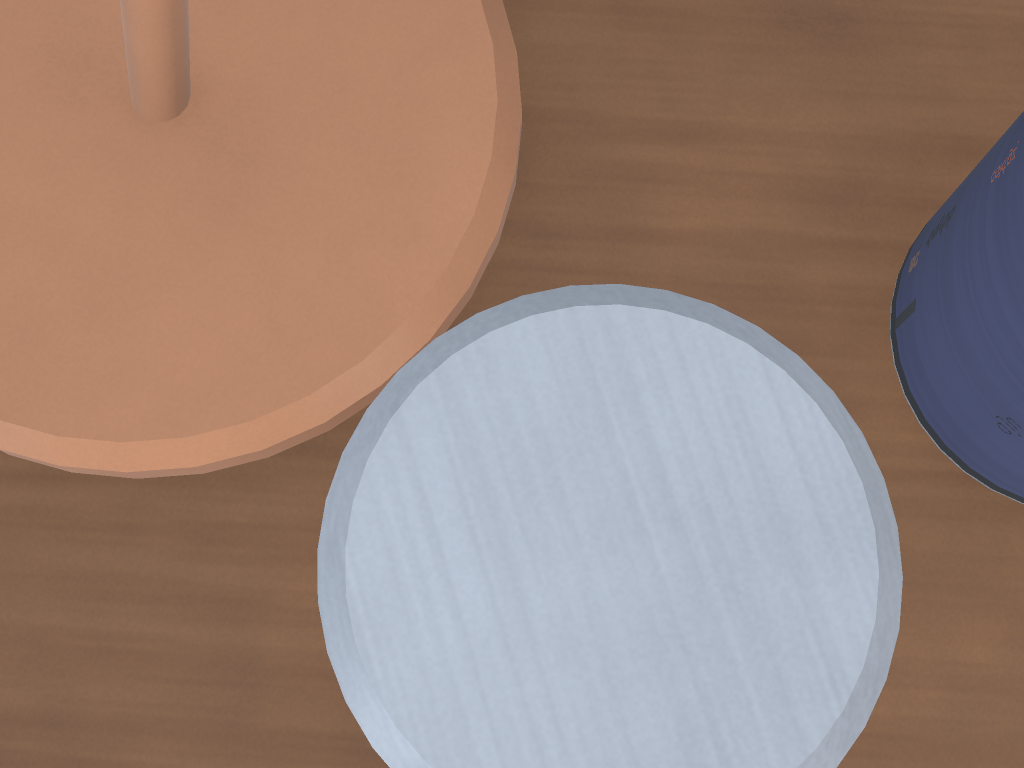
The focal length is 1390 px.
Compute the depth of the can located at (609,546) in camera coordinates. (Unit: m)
The can located at (609,546) sits about 0.172 m away.

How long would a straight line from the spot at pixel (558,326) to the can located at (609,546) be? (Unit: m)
~0.029 m

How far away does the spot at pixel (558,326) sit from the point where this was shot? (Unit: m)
0.178 m or so.

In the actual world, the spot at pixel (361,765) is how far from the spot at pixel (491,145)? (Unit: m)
Looks like 0.126 m.

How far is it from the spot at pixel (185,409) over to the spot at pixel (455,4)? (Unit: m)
The distance is about 0.100 m.

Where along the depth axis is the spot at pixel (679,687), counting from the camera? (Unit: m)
The depth is 0.168 m.

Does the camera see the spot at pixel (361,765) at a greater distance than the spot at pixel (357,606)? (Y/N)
Y

